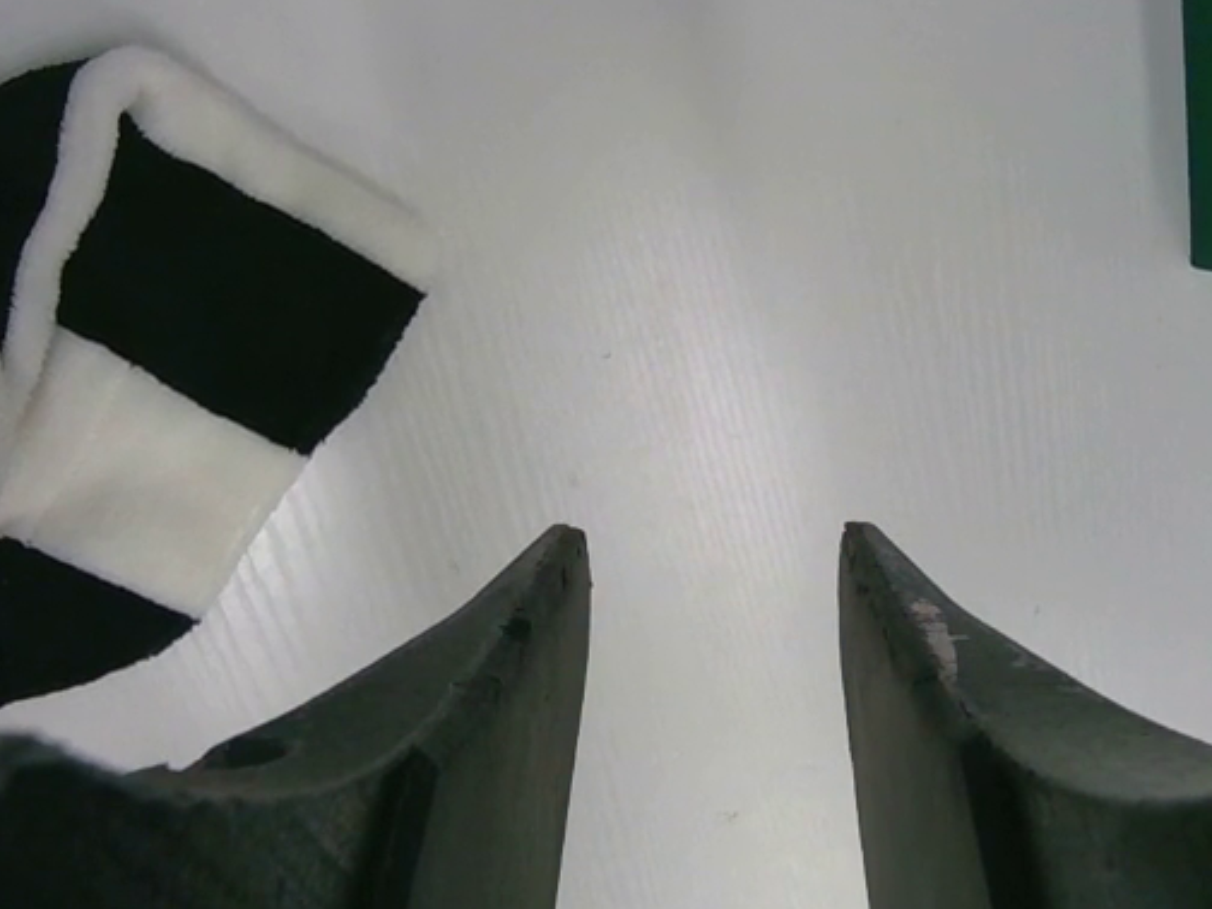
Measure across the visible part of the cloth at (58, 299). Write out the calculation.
Actual size ≈ 15.1 cm
Opposite edges: (58, 68), (58, 688)
Size in pixels = 688 - 68 = 620 px
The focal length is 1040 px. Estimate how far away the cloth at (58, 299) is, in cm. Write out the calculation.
Distance = focal length * actual size / size in pixels = 1040 * 15.1 / 620 = 25.3 cm
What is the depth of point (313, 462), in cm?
28.6
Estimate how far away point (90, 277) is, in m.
0.25
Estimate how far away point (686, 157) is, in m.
0.30
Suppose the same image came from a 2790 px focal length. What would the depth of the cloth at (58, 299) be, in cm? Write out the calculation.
Distance = focal length * actual size / size in pixels = 2790 * 15.1 / 620 = 68.0 cm
